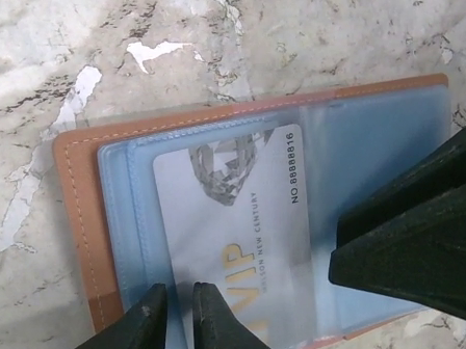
Prompt: I need to know whether the card holder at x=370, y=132 is less than 0.22m from the hand's fingertips.
Response: yes

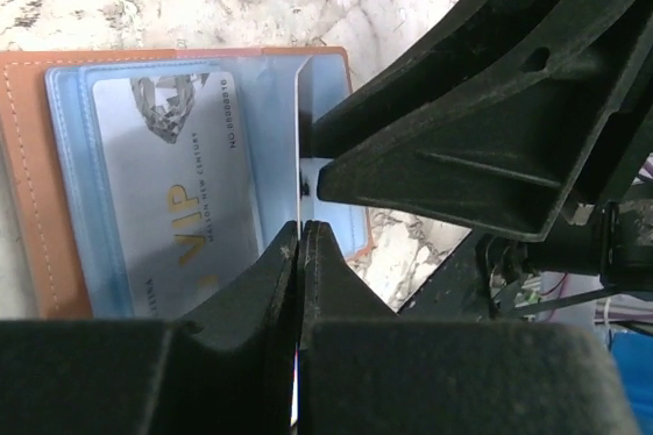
Prompt: I need to know whether the pale VIP card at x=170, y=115 is less than 0.11m from the hand's fingertips.
Response: yes

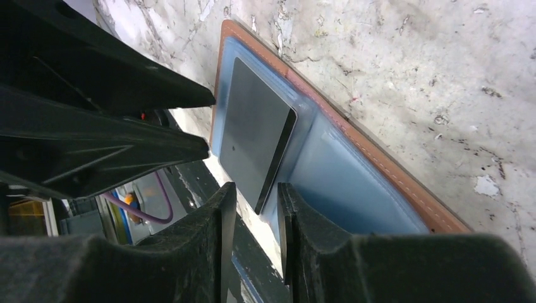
Prompt: I need to know whether the wallet is less than 0.016m from the hand's fingertips.
Response: no

